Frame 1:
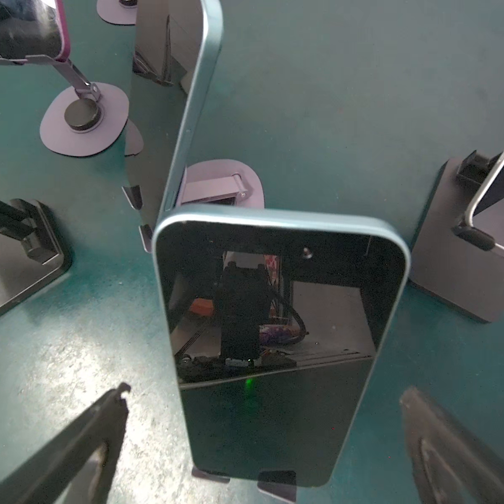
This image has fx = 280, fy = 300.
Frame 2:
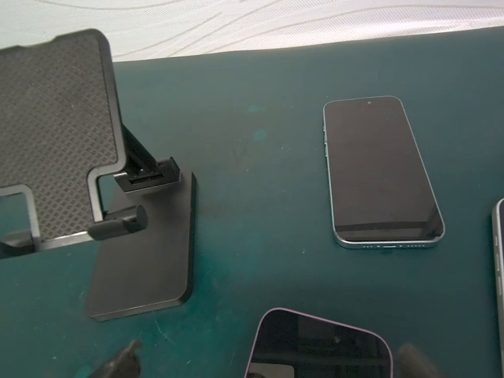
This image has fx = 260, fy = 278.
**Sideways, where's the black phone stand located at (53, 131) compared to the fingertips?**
0.10 metres left

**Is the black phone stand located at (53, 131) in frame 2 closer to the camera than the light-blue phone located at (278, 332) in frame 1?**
nope

